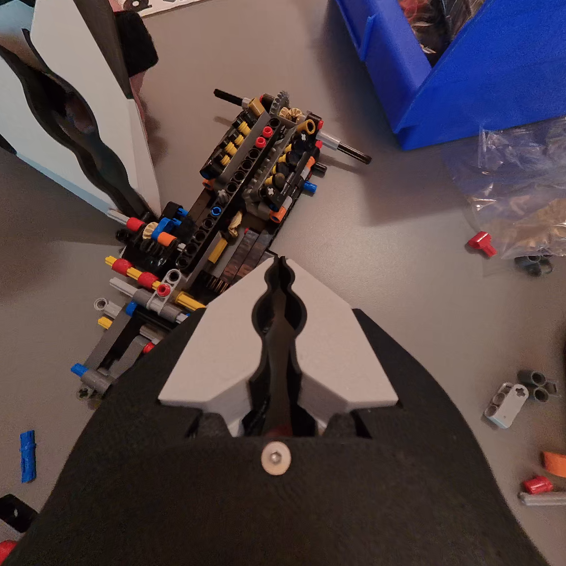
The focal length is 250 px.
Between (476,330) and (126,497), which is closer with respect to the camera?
(126,497)

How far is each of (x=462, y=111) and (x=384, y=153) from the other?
0.148 ft

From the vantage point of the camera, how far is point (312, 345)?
0.080 metres

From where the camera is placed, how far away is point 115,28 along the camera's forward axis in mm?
118

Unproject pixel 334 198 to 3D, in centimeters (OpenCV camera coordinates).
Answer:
(3.5, -5.6, 16.9)

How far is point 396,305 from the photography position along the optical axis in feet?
0.489

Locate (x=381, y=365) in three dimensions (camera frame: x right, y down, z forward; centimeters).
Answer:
(2.9, 2.4, 7.3)

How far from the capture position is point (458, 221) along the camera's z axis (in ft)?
0.530

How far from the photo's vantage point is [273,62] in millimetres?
204

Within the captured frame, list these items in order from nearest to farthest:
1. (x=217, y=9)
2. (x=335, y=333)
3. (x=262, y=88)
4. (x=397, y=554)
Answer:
(x=397, y=554) < (x=335, y=333) < (x=262, y=88) < (x=217, y=9)

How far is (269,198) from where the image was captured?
0.137 metres

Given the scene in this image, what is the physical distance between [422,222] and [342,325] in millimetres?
115

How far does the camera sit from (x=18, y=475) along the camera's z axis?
0.428ft

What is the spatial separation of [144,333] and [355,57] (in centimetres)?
25.5

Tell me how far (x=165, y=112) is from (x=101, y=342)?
17.4 centimetres

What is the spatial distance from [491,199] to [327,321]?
0.498 ft

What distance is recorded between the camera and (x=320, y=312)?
9.3cm

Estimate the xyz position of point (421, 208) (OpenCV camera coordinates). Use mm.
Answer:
(91, -48, 165)

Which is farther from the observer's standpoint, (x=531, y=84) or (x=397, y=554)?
(x=531, y=84)

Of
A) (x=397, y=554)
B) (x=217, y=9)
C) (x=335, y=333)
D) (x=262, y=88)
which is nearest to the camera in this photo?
(x=397, y=554)

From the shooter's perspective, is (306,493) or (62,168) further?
(62,168)

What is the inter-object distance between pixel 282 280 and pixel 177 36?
9.58 inches

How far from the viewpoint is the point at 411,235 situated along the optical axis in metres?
0.160
